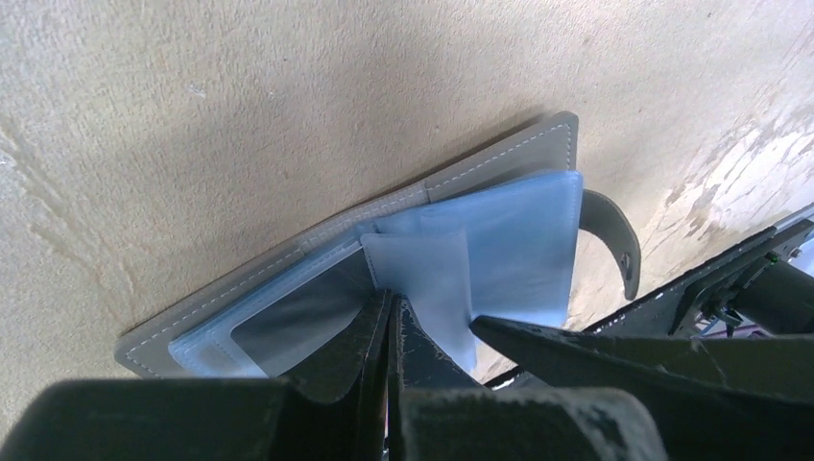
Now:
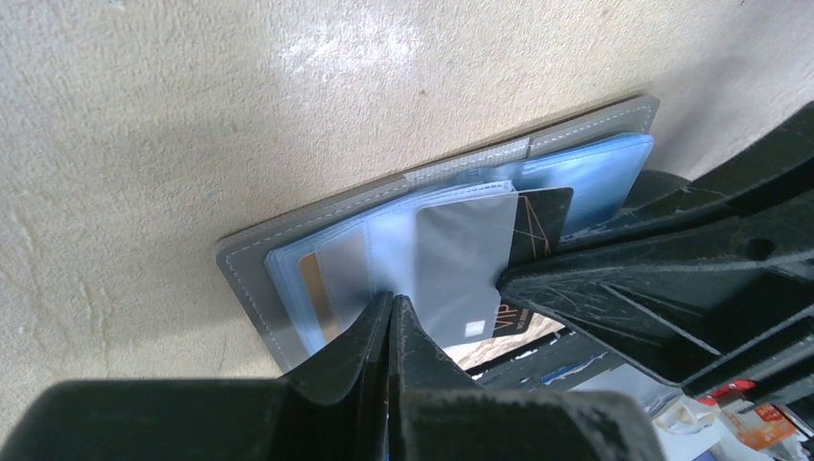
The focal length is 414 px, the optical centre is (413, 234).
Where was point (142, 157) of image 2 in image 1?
[216, 207]
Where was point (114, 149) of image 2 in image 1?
[195, 203]
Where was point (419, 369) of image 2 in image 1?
on the gripper
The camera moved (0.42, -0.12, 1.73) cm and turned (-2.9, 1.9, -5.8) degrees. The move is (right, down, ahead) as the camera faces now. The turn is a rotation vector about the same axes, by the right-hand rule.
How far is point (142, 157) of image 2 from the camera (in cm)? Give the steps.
In image 1: (216, 207)
Lens distortion: small
Corrected for the turn = (216, 207) rotated by (2.9, -1.9, 5.8) degrees = (203, 164)
Shift in x = 203 − 142 = 61 px
Pixels from centre = 203 − 413 = -210 px
Depth = (focal length × move right − pixels from centre × move ahead) / shift = (414 × 0.42 − (-210) × 1.73) / 61 = (173.88 − (-363.3)) / 61 = 537.18 / 61 = 8.8 cm
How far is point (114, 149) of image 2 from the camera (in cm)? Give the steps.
In image 1: (195, 203)
Lens distortion: small
Corrected for the turn = (195, 203) rotated by (2.9, -1.9, 5.8) degrees = (181, 158)
Shift in x = 181 − 114 = 67 px
Pixels from centre = 181 − 413 = -232 px
Depth = (focal length × move right − pixels from centre × move ahead) / shift = (414 × 0.42 − (-232) × 1.73) / 67 = (173.88 − (-401.36)) / 67 = 575.24 / 67 = 8.6 cm
